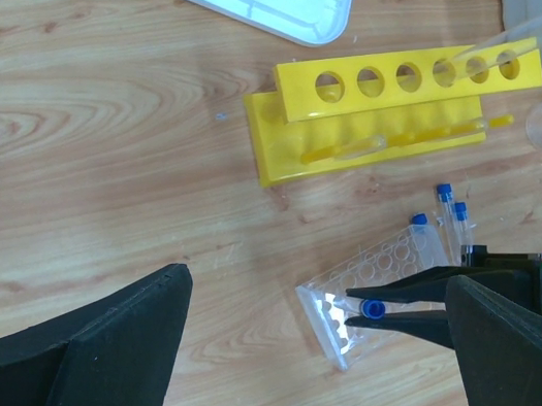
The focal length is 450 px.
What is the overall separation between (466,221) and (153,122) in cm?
31.0

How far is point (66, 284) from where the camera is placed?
345mm

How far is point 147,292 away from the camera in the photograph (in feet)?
0.387

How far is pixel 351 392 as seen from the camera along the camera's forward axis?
40.3 centimetres

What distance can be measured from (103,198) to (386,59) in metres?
0.235

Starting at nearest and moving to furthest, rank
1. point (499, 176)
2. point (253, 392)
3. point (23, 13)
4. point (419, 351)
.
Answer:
1. point (23, 13)
2. point (253, 392)
3. point (419, 351)
4. point (499, 176)

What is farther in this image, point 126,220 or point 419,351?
point 419,351

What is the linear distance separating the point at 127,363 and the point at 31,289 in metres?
0.274

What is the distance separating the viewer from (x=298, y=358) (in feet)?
1.281

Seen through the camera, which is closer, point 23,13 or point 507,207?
point 23,13

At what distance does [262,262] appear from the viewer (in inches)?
15.11

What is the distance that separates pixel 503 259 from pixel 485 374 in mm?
168

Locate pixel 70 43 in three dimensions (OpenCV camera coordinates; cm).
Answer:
(-14.7, -11.7, 34.9)

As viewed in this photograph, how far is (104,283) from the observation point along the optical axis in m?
0.352

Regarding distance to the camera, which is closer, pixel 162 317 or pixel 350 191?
pixel 162 317

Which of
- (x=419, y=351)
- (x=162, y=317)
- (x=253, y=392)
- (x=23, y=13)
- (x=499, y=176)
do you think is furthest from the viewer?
(x=499, y=176)

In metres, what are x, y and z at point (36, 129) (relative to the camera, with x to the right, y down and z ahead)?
(-0.169, -0.053, 0.343)

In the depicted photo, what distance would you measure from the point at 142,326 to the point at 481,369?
8.7cm

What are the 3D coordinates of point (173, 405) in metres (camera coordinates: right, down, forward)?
(-0.078, 0.165, 0.363)

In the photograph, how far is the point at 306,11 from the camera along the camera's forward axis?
0.387 meters

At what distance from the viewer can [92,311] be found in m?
0.103

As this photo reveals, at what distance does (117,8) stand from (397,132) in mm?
252

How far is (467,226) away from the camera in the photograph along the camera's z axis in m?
0.437
